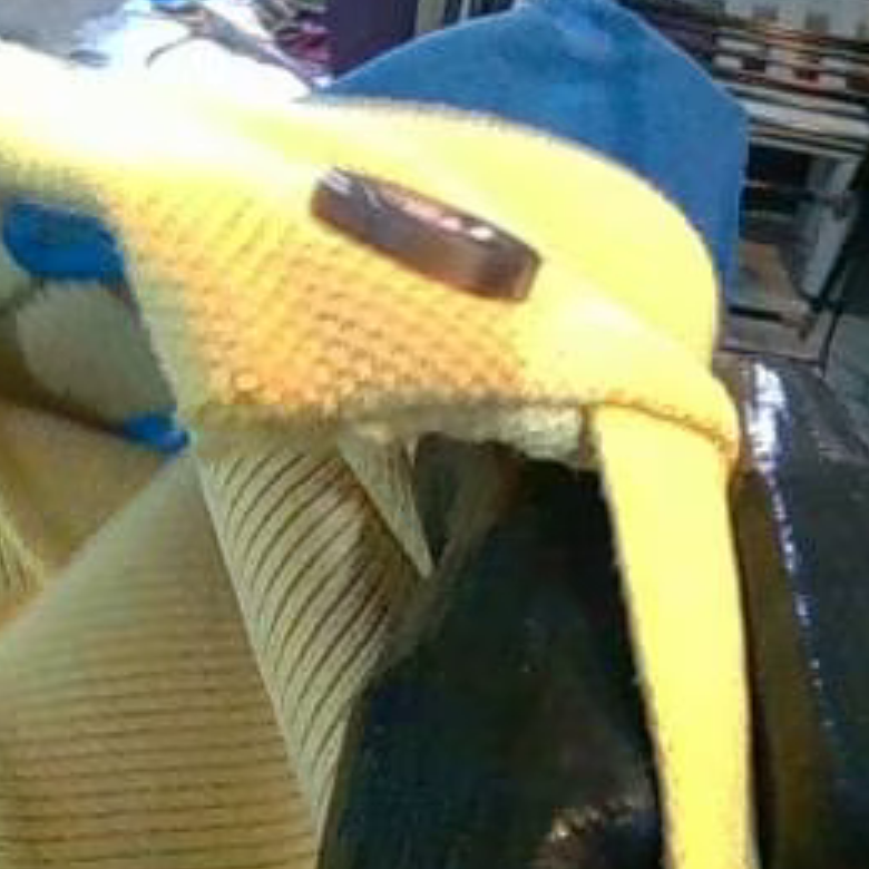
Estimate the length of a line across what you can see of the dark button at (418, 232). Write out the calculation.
Real span: about 1.1 cm
Edges: (316, 189), (534, 282)
Span in the image = sqrt((534 - 316)^2 + (282 - 189)^2) = 237 px
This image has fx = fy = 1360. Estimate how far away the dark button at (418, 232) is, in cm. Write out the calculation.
Depth = focal length * real span / span in the image = 1360 * 1.1 / 237 = 6.3 cm
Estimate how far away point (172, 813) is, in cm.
8.6
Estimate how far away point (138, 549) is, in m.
0.096
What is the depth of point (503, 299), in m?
0.065
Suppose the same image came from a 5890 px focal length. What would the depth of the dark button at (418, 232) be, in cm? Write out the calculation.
Depth = focal length * real span / span in the image = 5890 * 1.1 / 237 = 27.3 cm
